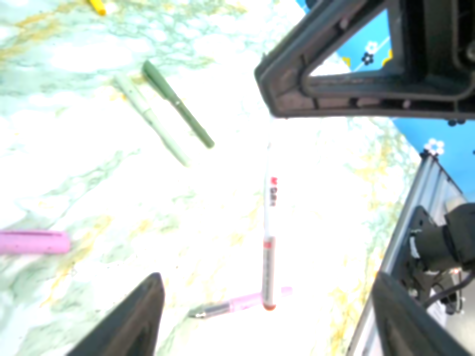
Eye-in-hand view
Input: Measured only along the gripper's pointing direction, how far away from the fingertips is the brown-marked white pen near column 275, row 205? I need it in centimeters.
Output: 2.3 cm.
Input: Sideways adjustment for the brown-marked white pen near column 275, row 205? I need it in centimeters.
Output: 0.5 cm right.
